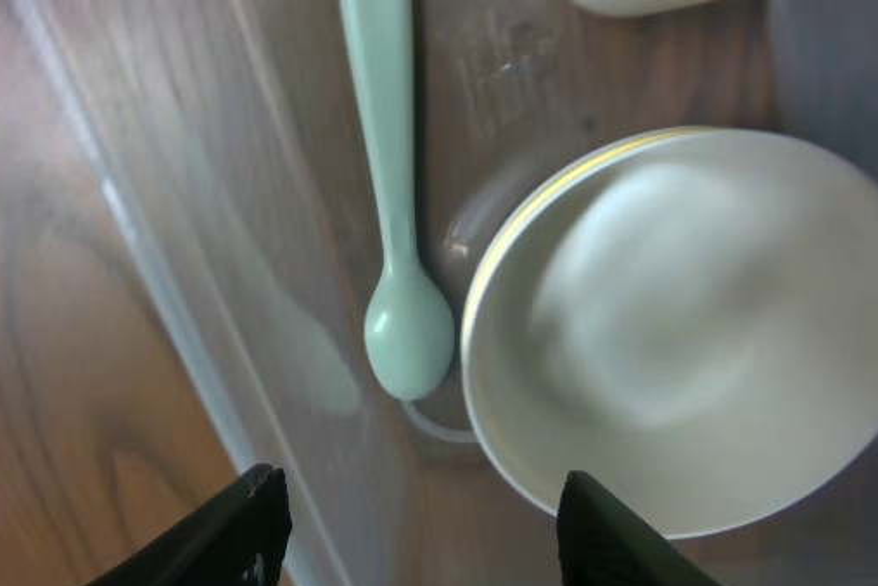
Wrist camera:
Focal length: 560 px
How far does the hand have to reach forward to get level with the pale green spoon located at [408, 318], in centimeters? 11.4 centimeters
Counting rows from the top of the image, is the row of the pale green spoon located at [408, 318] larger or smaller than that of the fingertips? Smaller
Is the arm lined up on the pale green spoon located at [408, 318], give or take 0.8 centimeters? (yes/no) No
